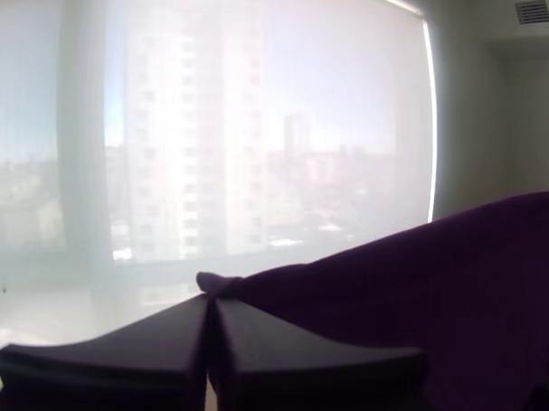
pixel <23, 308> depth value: 0.700 meters
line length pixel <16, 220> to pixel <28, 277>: 0.182 meters
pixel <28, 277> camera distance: 0.699 meters
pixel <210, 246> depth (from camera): 0.917 meters
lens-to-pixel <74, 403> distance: 0.032 meters
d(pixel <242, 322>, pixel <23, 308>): 1.028 meters
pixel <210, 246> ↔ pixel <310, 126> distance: 0.487 meters
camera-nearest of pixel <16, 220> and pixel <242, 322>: pixel <242, 322>
